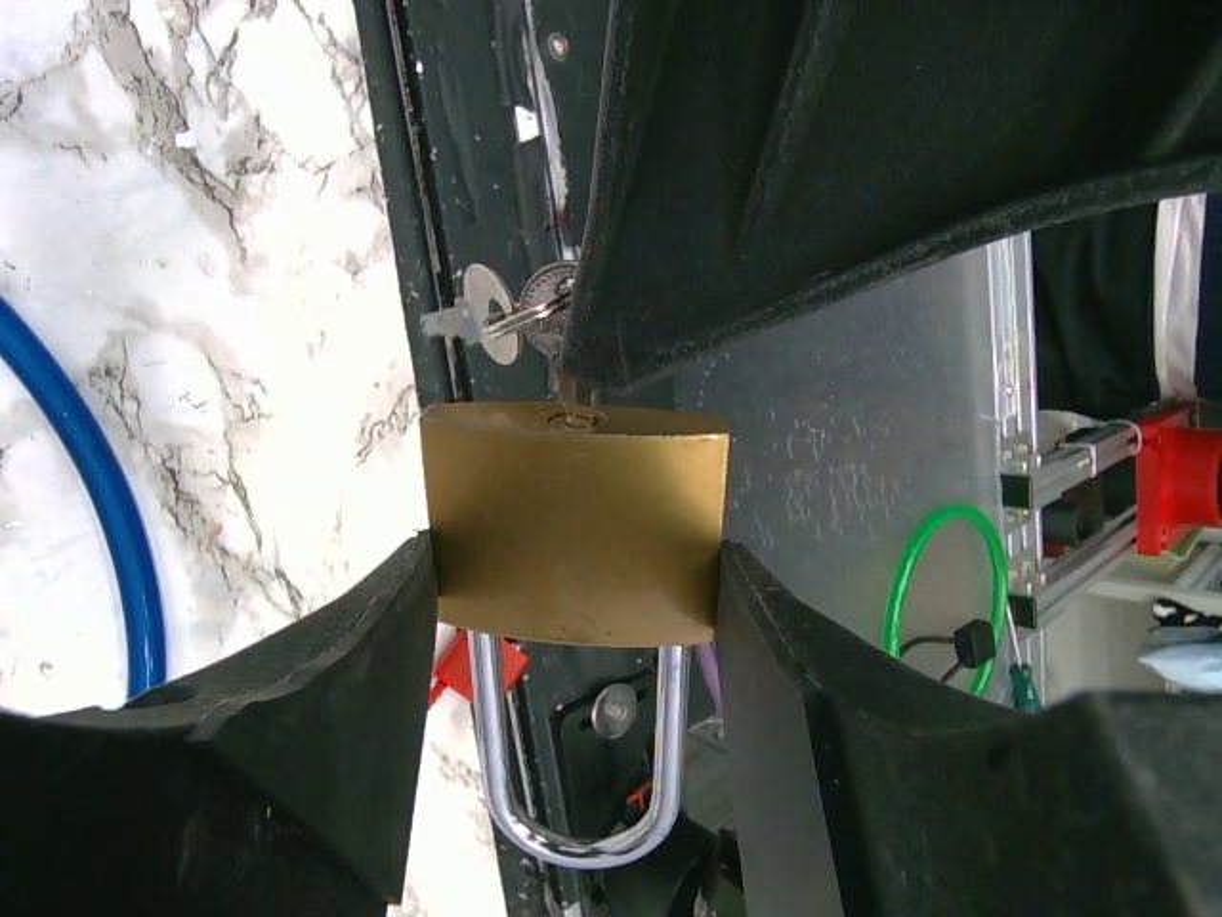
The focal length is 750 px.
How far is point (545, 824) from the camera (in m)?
0.387
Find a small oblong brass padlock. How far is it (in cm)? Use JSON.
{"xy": [575, 535], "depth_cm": 13.6}
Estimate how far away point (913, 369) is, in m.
0.581
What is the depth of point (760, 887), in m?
0.102
